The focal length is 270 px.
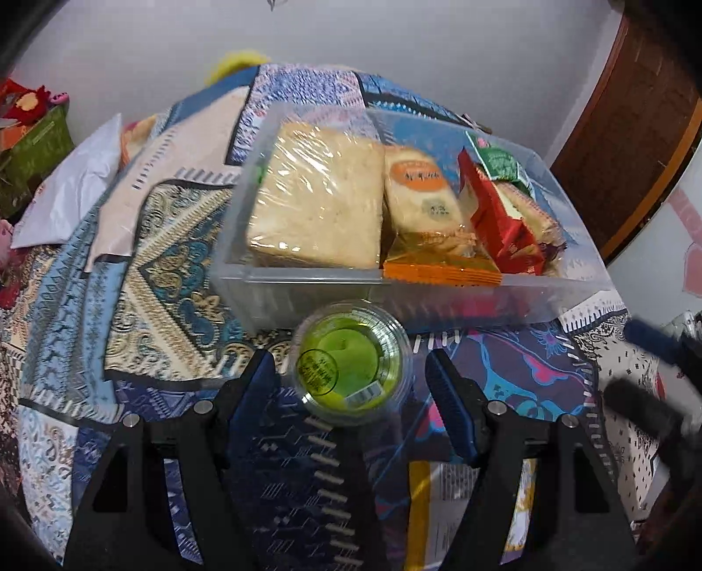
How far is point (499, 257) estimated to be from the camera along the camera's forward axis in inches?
4.75

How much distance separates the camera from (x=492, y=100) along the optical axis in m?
1.132

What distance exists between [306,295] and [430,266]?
0.171 feet

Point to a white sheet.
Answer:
[69, 188]

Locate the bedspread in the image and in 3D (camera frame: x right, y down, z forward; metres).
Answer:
(153, 272), at (-0.155, -0.008, 0.170)

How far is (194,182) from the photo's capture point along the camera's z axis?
21.1cm

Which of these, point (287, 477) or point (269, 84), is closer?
point (287, 477)

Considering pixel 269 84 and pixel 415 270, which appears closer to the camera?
pixel 415 270

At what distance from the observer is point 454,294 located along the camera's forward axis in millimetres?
121

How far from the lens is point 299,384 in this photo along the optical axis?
0.365 ft

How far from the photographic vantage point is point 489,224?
0.417 feet

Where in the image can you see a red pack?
(500, 219)

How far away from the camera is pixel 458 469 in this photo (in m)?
0.110

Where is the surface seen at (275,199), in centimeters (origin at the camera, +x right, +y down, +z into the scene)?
(-3.1, -3.4, 10.2)

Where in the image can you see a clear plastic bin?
[306, 290]

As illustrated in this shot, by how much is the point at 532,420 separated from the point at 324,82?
442mm

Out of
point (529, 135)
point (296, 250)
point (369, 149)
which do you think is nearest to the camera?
point (296, 250)

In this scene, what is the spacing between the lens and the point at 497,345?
16.3 centimetres

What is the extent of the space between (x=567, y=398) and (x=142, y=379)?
290 millimetres

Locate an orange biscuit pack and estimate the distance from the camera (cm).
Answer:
(435, 263), 10.5 cm

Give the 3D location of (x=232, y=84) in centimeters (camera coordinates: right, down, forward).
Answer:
(-19.6, -32.7, 32.3)

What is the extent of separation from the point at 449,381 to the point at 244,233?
0.100 m

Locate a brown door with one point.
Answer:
(635,131)
